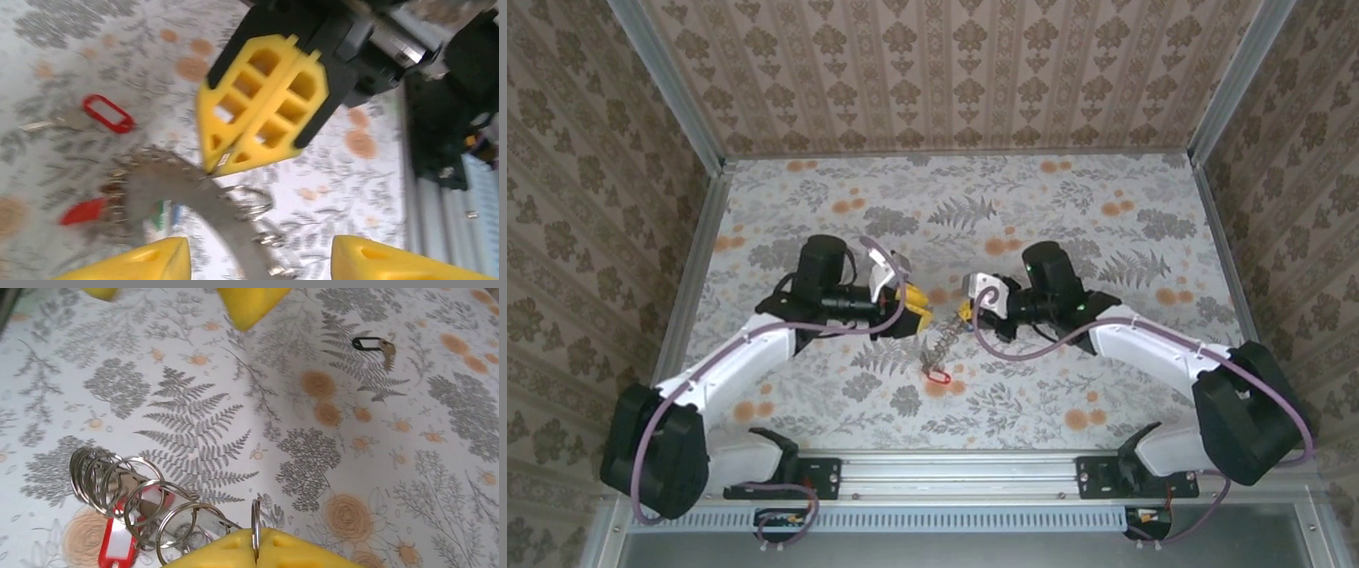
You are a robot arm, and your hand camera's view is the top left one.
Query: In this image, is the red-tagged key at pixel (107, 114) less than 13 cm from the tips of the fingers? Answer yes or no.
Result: No.
